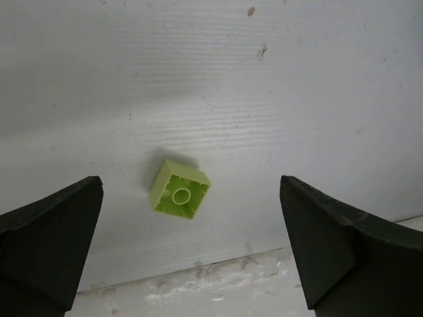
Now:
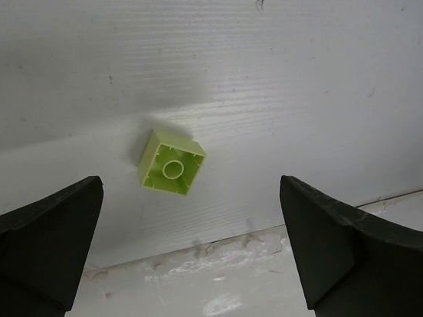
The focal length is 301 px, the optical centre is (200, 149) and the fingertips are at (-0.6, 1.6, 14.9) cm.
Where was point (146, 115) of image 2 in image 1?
[159, 147]
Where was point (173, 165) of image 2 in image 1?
[181, 192]
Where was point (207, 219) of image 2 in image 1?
[209, 241]
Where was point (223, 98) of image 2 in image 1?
[227, 133]
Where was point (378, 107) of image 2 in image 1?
[366, 143]
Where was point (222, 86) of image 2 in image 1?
[226, 123]
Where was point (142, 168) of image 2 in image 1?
[154, 194]
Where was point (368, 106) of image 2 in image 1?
[358, 142]
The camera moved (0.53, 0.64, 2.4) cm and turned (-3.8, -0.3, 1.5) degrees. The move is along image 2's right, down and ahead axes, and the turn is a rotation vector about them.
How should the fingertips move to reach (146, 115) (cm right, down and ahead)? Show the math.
Same point in image 1: (159, 147)
Lens distortion: small
Without the rotation = (159, 147) rotated by (3.8, 0.3, -1.5) degrees = (160, 128)
Disparity in x = 160 - 146 = 14 px
Pixels from centre = 160 - 200 = -40 px
Depth = (focal length · move right - pixels from centre · move ahead) / disparity = (301 · 0.53 - (-40) · 2.4) / 14 = (159.53 - (-96)) / 14 = 255.53 / 14 = 18.3 cm
Right of the camera = (x - centre x) · depth / focal length = (146 - 200) · 18.3 / 301 = -3.3 cm
Down from the camera = (y - centre y) · depth / focal length = (115 - 149) · 18.3 / 301 = -2.1 cm
From the fingertips = (right, down, depth) - fingertips = (-3.3, -2.1, 18.3) - (-0.6, 1.6, 14.9) = (-2.7, -3.7, 3.4) cm
Between the fingers? no
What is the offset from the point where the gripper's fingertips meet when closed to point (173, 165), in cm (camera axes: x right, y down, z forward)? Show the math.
Same point in image 1: (181, 192)
Lens distortion: small
Without the rotation = (181, 192) rotated by (3.8, 0.3, -1.5) degrees = (184, 172)
Disparity in x = 184 - 173 = 11 px
Pixels from centre = 184 - 200 = -16 px
Depth = (focal length · move right - pixels from centre · move ahead) / disparity = (301 · 0.53 - (-16) · 2.4) / 11 = (159.53 - (-38.4)) / 11 = 197.93 / 11 = 18.0 cm
Right of the camera = (x - centre x) · depth / focal length = (173 - 200) · 18.0 / 301 = -1.6 cm
Down from the camera = (y - centre y) · depth / focal length = (165 - 149) · 18.0 / 301 = 1.0 cm
From the fingertips = (right, down, depth) - fingertips = (-1.6, 1.0, 18.0) - (-0.6, 1.6, 14.9) = (-1.0, -0.6, 3.1) cm
Between the fingers? no
